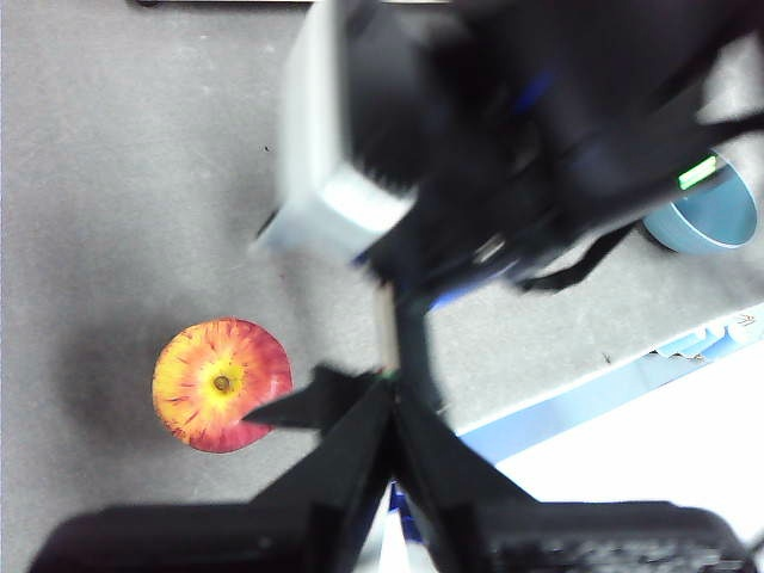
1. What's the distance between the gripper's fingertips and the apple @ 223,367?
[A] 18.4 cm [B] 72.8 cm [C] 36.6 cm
A
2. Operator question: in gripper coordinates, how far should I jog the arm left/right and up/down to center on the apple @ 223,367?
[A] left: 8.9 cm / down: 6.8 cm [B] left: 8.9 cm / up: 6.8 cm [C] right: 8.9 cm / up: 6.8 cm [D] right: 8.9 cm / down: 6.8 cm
A
